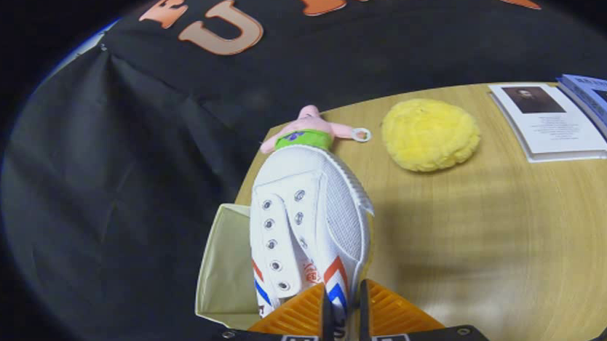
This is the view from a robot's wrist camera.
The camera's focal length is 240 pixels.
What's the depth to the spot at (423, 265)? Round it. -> around 24 centimeters
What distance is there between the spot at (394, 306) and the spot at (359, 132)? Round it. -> around 35 centimeters
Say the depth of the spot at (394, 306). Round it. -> around 9 centimeters
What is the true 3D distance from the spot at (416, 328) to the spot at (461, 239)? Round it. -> around 22 centimeters
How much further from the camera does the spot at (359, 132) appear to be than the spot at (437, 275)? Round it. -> around 19 centimeters
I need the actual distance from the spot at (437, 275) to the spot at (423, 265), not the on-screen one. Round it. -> around 2 centimeters
